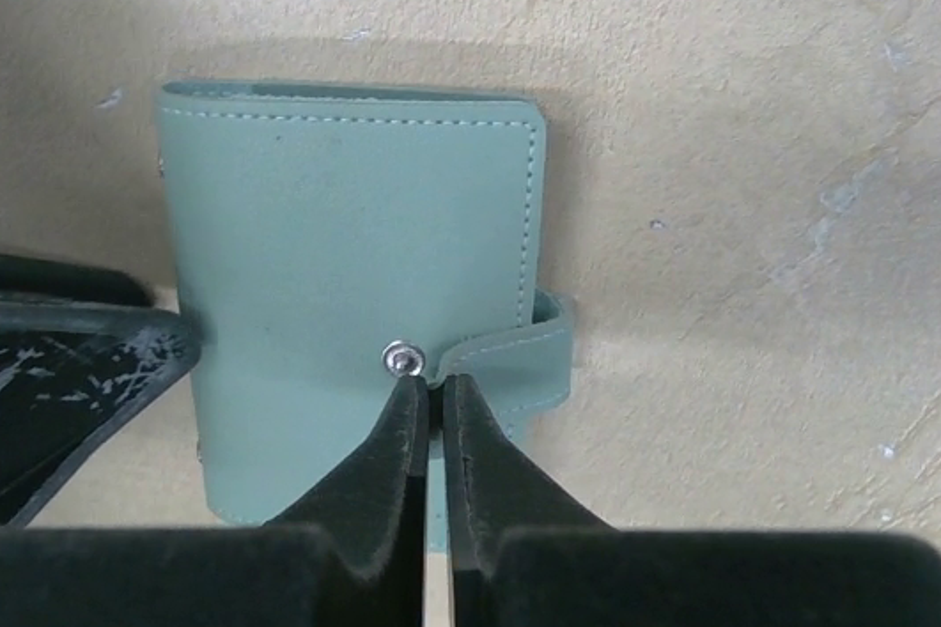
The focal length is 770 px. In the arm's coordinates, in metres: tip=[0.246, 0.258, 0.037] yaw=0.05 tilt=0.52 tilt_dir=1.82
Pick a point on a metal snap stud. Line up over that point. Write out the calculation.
Metal snap stud: pixel (401, 353)
Spot straight below the gripper: (452, 331)
Gap right in the image ≈ -0.008 m
Gap up in the image ≈ 0.003 m
Image right, in the arm's axes = (cos(yaw), sin(yaw)) = (cos(0.05), sin(0.05)) = (0.999, 0.050)
Image up, in the arm's axes = (-sin(yaw), cos(yaw)) = (-0.050, 0.999)
Move = gap right · image right + gap up · image up = -0.008 · (0.999, 0.050) + 0.003 · (-0.050, 0.999) = (-0.008, 0.003) m
New position = tip + move = (0.246, 0.258) + (-0.008, 0.003) = (0.238, 0.261) m
Distance to move = √((-0.008)² + 0.003²) = 0.009 m
Lined up before moving (within 0.02 m)? 0.009 < 0.02, so yes
